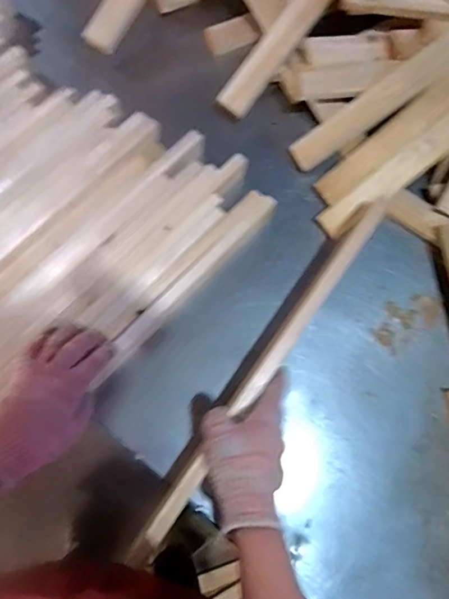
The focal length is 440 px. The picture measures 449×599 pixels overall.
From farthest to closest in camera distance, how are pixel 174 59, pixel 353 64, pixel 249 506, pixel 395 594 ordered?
pixel 174 59
pixel 353 64
pixel 395 594
pixel 249 506

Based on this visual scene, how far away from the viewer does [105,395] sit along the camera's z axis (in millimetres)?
585

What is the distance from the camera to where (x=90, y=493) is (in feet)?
3.98

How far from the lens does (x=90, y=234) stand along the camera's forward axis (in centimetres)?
57.2

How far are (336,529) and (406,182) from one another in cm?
45.4

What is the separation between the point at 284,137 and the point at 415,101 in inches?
7.24

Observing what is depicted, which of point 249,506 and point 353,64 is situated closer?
point 249,506

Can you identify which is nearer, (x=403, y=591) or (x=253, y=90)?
(x=403, y=591)

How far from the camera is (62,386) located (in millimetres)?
465

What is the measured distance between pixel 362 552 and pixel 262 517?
0.696 feet

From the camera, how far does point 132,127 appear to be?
61.0 cm

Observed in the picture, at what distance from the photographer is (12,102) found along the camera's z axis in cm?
61.6

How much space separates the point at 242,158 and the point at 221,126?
87 millimetres

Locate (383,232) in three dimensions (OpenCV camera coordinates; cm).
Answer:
(22.2, -9.3, 62.2)

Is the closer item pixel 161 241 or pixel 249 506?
pixel 249 506

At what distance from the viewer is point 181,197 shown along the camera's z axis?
59.0cm

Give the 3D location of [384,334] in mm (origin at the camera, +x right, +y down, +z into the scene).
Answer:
(216, 47, 599)

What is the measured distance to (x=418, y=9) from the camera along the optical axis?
597mm

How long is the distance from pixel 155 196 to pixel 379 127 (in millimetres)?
318

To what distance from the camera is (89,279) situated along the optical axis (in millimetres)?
555

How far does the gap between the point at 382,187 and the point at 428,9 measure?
24.8 cm

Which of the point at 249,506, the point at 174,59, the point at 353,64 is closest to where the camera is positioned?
the point at 249,506

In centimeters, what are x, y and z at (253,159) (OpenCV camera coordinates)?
(4.4, -20.7, 65.8)
